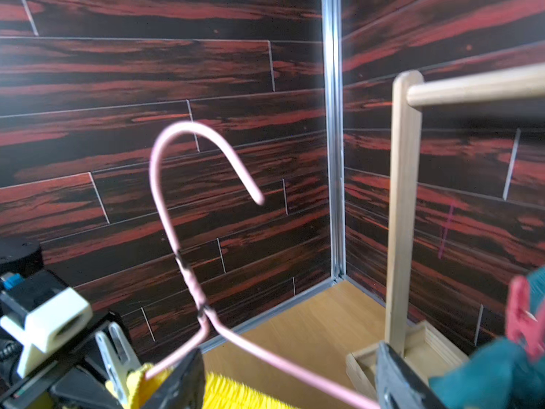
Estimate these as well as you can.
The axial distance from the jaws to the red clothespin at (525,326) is 5.5 cm.
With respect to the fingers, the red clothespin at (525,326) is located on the right.
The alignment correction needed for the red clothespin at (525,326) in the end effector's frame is 15.9 cm to the right and 4.5 cm down.
